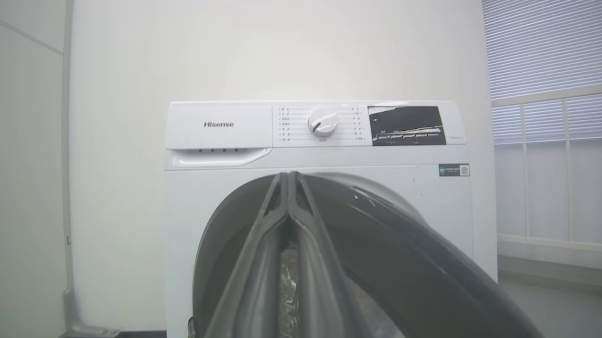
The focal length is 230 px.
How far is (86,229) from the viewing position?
93.8 cm

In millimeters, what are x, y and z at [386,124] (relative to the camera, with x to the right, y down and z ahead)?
(170, -88, 467)

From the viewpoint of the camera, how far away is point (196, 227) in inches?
16.89

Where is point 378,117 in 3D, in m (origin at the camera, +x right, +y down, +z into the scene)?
(0.155, -0.103, 0.468)

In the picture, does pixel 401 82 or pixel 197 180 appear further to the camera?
pixel 401 82

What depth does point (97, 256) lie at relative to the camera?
94.6cm

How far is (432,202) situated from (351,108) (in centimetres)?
24.7

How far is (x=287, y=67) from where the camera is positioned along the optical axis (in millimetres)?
1027

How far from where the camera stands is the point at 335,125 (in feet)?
1.497

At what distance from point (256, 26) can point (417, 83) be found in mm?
789

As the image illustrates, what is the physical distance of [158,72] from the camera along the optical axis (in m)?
0.956

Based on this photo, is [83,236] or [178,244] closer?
[178,244]

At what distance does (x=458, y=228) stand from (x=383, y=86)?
79.6 cm

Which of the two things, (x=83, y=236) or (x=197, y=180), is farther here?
(x=83, y=236)

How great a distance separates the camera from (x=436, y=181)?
1.543 ft

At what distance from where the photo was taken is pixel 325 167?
451mm

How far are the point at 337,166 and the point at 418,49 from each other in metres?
0.997

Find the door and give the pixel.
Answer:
[400,246]
